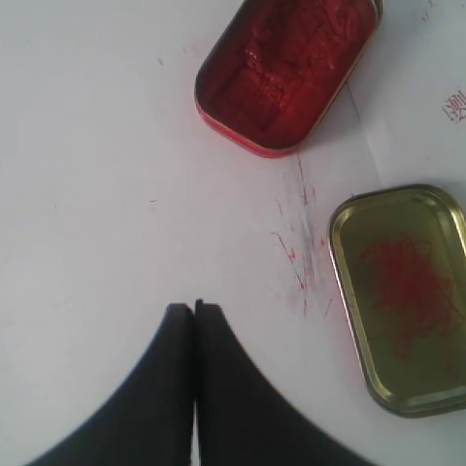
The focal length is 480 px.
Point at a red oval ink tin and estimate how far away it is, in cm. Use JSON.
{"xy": [283, 57], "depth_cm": 32.3}
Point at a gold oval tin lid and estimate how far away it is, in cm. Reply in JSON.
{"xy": [405, 261], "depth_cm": 30.1}
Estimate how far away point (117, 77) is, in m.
0.335
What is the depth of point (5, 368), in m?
0.302
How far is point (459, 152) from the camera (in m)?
0.312
